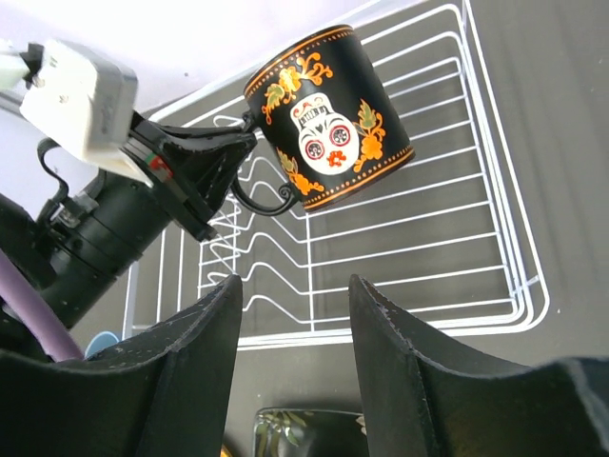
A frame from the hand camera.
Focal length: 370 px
> What's the horizontal offset of the mug near (328, 114) from the tool tip in this view? Answer in mm. Return JSON. Count right as positive.
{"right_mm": 21}
> Give me the depth of the mug near (328, 114). Answer in mm. Return JSON.
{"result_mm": 261}
